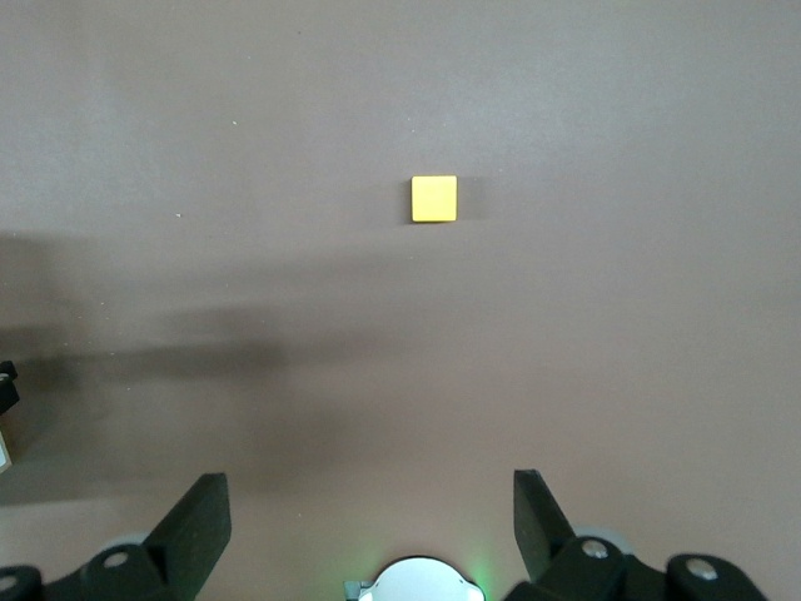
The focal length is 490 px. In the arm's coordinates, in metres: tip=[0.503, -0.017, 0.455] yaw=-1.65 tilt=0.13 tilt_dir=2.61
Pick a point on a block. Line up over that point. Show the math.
Block: pixel (434, 199)
Spot straight below the gripper: (412, 265)
Offset right in the picture ≈ 0.027 m
Offset up in the picture ≈ 0.081 m
Picture right, in the arm's axes = (cos(yaw), sin(yaw)) = (cos(-1.65), sin(-1.65)) = (-0.079, -0.997)
Picture up, in the arm's axes = (-sin(yaw), cos(yaw)) = (0.997, -0.079)
Move = offset right · picture right + offset up · picture up = 0.027 · (-0.079, -0.997) + 0.081 · (0.997, -0.079) = (0.079, -0.033) m
Target = tip + move = (0.503, -0.017) + (0.079, -0.033) = (0.582, -0.050) m
Distance to move = √(0.079² + (-0.033)²) = 0.086 m
Lined up before the move (within 0.02 m)? 0.086 ≥ 0.02, so no
